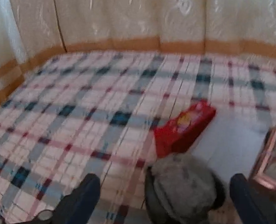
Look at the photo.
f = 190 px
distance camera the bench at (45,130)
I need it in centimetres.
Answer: 22.3 centimetres
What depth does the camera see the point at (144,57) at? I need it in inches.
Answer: 13.4 inches
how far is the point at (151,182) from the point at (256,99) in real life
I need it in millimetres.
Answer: 194 millimetres
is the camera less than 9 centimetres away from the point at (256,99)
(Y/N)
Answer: N
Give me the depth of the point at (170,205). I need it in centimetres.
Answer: 9.2 centimetres
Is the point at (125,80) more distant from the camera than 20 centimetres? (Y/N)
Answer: Y
